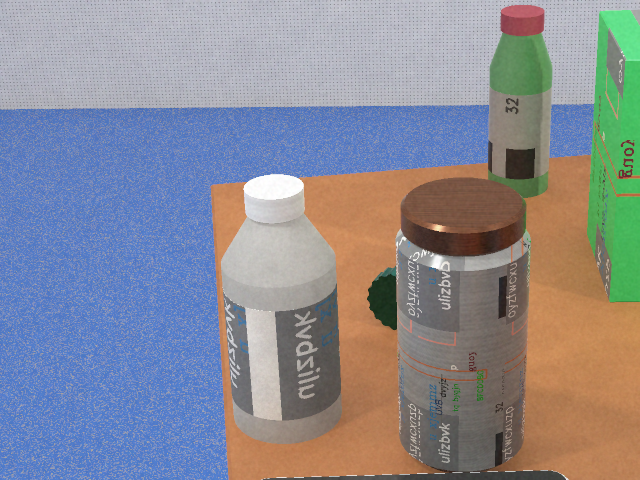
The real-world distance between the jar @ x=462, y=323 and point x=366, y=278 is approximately 237 millimeters.
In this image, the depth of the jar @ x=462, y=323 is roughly 613 millimeters.
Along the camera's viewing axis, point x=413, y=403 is 649 millimeters out.
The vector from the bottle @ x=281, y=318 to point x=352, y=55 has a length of 2699 millimeters.
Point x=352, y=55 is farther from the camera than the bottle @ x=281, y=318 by 2649 millimeters.
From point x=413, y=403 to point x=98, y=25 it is 2814 millimeters.
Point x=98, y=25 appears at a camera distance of 3325 millimeters.
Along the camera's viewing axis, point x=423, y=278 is 611 millimeters out.
